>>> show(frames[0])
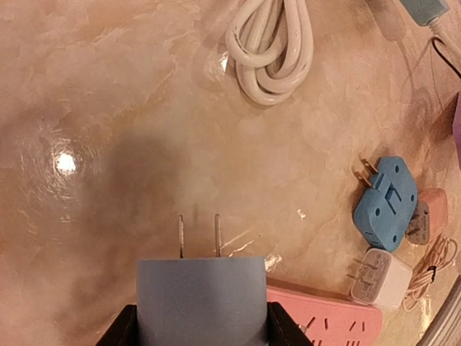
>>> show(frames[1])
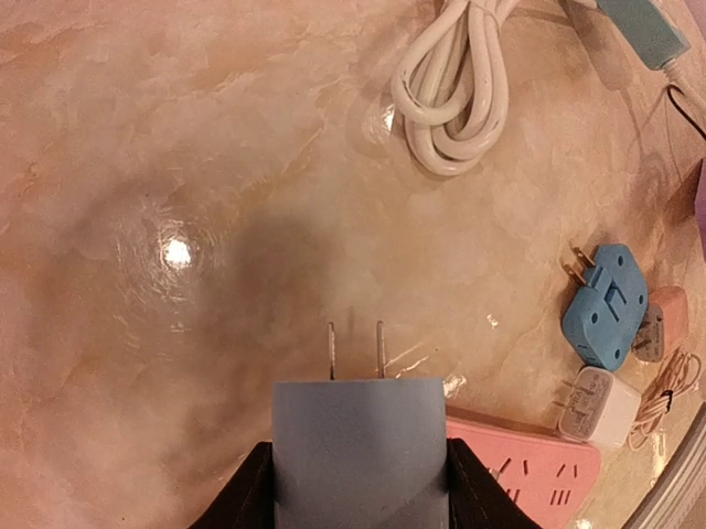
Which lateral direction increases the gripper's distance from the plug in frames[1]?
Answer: left
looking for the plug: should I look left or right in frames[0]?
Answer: right
